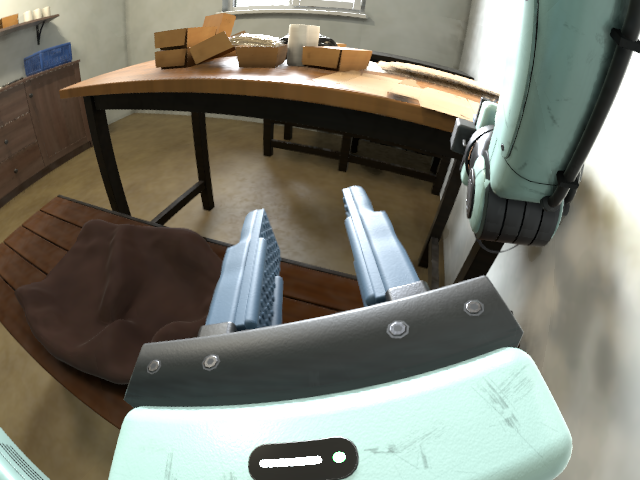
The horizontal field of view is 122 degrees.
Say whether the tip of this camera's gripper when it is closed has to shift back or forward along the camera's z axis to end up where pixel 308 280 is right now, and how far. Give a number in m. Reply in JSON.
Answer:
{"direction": "forward", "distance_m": 0.362}

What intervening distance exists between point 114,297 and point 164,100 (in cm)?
42.6

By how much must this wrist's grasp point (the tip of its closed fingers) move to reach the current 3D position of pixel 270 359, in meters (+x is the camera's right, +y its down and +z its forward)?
(-0.005, 0.035, -0.092)

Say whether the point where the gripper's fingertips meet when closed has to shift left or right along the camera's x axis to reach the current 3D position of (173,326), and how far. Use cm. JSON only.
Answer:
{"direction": "left", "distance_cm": 18.6}

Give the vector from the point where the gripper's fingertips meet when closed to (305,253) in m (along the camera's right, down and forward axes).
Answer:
(-0.054, 0.065, 1.081)

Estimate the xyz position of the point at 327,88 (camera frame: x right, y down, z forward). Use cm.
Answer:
(1.1, -22.4, 40.4)

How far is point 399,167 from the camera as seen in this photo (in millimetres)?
1718

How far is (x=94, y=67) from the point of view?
2.016 meters

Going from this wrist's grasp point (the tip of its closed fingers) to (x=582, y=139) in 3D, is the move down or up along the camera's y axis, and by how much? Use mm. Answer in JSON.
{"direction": "up", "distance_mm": 35}

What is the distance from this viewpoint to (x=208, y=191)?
134.0 centimetres

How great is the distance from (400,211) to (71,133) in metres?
2.575

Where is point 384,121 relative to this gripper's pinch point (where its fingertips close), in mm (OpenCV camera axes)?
(112, -187, 308)

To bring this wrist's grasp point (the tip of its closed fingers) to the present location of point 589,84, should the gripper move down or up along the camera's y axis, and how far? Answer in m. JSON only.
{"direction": "up", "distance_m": 0.051}

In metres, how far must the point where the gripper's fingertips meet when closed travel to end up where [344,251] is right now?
1.118

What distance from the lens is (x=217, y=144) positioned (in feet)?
6.757

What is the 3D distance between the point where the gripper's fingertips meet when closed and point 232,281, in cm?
6.2

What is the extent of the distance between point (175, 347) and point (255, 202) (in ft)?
4.828

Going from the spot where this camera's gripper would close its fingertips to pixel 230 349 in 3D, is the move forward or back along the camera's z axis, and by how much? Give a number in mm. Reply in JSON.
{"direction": "back", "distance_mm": 88}

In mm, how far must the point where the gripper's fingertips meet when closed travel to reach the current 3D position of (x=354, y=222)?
41

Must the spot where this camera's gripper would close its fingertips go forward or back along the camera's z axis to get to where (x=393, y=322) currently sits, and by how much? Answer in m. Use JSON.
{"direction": "back", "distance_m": 0.092}
